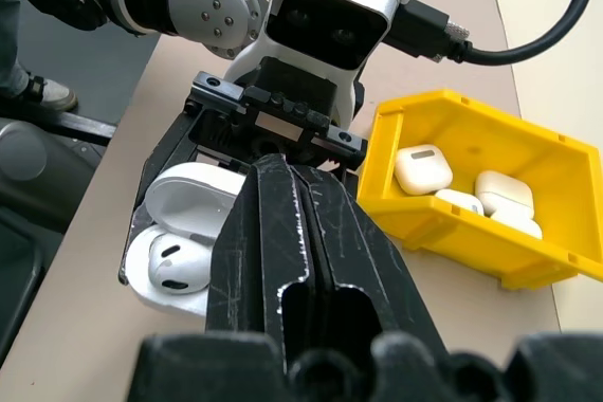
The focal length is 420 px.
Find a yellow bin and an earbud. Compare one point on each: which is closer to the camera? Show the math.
Yellow bin: at (479, 138), depth ~ 36.1 cm
Earbud: at (178, 261), depth ~ 13.3 cm
Comparison: 13.3 < 36.1
Closer: earbud
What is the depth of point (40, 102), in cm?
101.9
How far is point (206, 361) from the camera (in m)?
0.046
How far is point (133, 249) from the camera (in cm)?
13.7
